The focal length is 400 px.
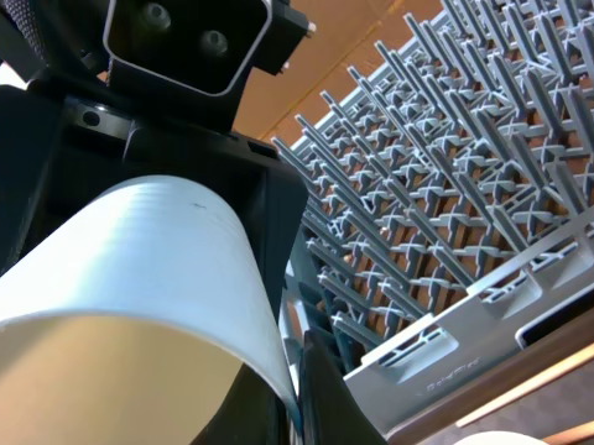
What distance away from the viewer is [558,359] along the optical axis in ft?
1.014

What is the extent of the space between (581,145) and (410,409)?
0.957 feet

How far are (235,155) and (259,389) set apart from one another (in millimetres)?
102

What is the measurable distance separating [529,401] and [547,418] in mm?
16

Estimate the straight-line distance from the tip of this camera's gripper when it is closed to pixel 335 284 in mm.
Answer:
375

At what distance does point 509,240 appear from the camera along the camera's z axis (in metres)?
0.351

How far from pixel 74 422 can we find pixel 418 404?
1.014ft

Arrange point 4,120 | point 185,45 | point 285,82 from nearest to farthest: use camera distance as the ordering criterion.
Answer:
1. point 4,120
2. point 185,45
3. point 285,82

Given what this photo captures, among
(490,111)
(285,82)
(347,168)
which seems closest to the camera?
(490,111)

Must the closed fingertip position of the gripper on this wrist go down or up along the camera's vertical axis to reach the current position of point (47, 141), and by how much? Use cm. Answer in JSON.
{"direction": "up", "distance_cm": 5.8}

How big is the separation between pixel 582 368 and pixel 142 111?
1.116 ft

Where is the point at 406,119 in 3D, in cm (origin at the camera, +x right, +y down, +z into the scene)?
(15.3, -14.5, 56.8)

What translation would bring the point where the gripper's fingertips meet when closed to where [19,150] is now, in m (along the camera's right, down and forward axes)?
(-0.074, -0.055, 0.014)

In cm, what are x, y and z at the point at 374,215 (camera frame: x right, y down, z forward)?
(9.8, -0.9, 51.6)

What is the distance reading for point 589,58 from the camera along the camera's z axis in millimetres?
406

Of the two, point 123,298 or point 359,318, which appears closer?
point 123,298

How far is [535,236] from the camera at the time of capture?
1.194ft

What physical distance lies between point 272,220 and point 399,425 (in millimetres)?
297

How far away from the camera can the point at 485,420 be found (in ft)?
1.052

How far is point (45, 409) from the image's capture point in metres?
0.106

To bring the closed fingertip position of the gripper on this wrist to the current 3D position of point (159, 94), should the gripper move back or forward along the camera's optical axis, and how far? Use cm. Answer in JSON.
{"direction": "forward", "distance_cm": 5.0}

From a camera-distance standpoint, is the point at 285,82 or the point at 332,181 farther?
the point at 285,82

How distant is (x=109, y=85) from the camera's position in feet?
0.467

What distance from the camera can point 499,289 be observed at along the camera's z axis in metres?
0.291

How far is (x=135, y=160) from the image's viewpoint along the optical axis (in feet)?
0.463

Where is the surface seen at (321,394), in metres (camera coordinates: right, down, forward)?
(0.004, 0.028, 0.065)

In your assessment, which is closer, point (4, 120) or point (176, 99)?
point (4, 120)
